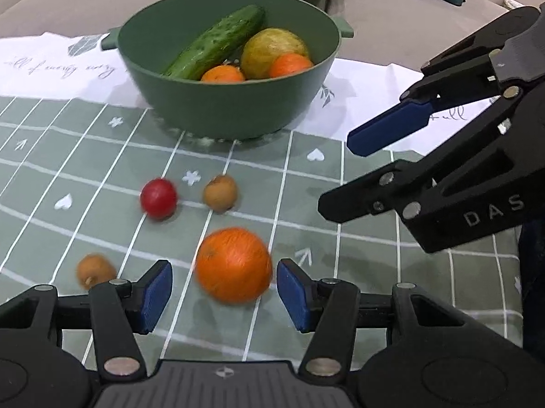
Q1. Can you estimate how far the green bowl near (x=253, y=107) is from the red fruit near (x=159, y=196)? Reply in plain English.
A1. I get 3.6 inches.

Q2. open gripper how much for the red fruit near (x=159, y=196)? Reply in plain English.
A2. I'd put it at 1.1 inches.

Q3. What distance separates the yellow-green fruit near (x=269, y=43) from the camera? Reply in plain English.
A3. Roughly 11.6 inches.

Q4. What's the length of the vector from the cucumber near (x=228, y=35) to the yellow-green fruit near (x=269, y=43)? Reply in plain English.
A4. Somewhere around 1.8 inches.

